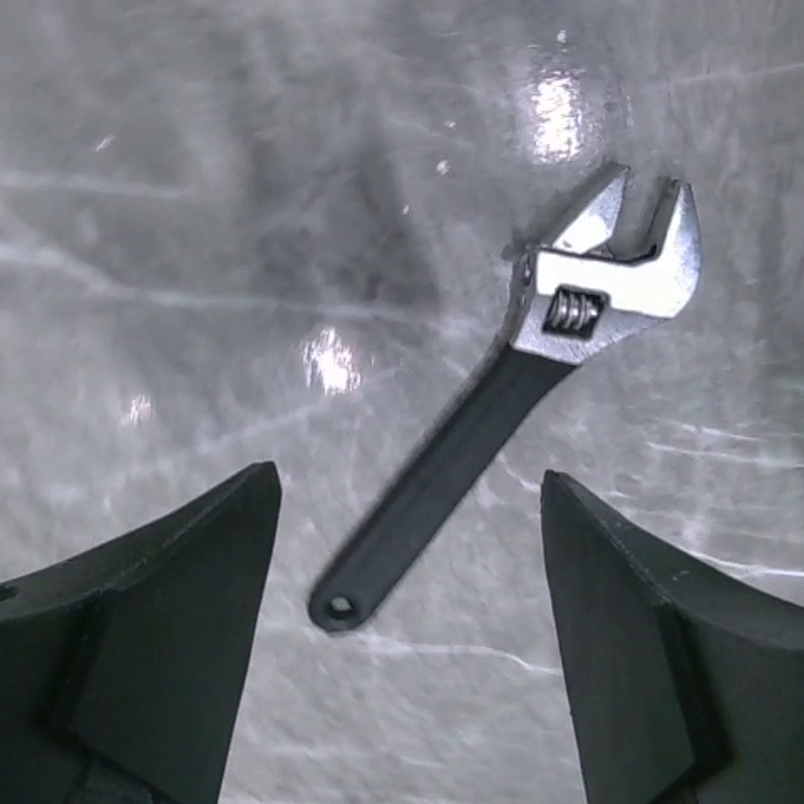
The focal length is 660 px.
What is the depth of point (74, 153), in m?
0.171
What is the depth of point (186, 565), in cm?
9.5
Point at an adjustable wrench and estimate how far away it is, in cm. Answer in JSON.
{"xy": [578, 297], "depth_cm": 19.0}
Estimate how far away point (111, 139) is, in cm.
17.1
